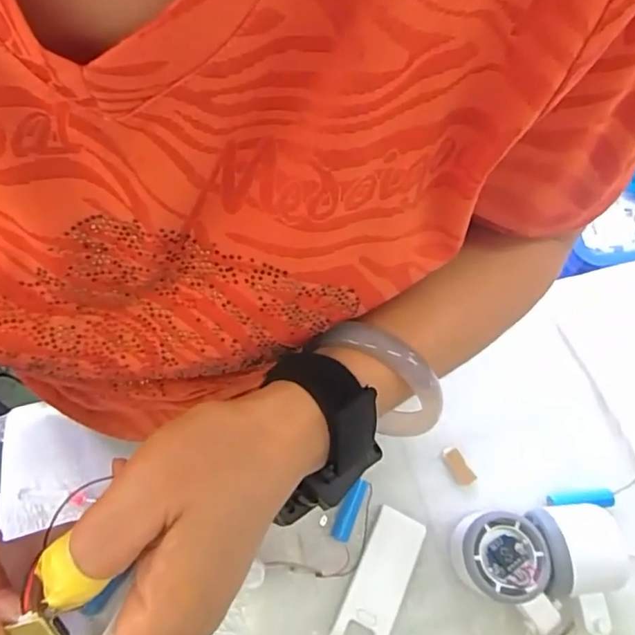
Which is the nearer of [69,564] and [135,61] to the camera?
[135,61]

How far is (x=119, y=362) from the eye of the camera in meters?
0.241

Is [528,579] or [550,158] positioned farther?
[528,579]

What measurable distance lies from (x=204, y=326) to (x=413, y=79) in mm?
130

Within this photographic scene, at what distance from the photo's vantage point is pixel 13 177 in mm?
175

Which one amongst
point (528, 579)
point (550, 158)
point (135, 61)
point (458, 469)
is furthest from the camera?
point (458, 469)

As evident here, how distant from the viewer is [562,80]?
163 mm

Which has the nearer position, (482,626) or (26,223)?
(26,223)

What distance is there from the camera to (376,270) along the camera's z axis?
0.726 ft

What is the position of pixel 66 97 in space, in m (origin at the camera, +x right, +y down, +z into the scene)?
(-0.077, -0.067, 0.158)

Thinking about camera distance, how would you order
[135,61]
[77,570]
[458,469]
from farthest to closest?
[458,469]
[77,570]
[135,61]

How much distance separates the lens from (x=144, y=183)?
0.183m

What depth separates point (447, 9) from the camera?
15.0 centimetres

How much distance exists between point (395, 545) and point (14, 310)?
0.339 meters

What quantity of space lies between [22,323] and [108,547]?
104mm

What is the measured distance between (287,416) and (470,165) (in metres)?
0.117

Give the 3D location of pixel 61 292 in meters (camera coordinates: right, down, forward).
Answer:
(-0.104, -0.011, 0.214)

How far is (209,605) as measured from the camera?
0.620ft

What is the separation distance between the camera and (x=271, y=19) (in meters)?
0.147

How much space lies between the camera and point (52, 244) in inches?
7.73

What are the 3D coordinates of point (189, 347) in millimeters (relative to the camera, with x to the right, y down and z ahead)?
(-57, 13, 238)

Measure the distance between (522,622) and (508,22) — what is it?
0.407m

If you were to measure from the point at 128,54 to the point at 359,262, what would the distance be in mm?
111
